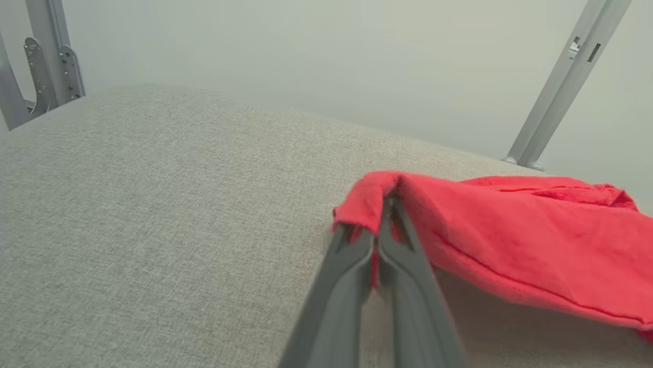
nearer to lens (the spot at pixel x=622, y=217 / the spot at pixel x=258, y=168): spot at pixel x=622, y=217
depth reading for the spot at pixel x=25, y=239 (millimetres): 226
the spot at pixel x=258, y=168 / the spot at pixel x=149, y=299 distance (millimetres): 139
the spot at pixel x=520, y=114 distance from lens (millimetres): 667
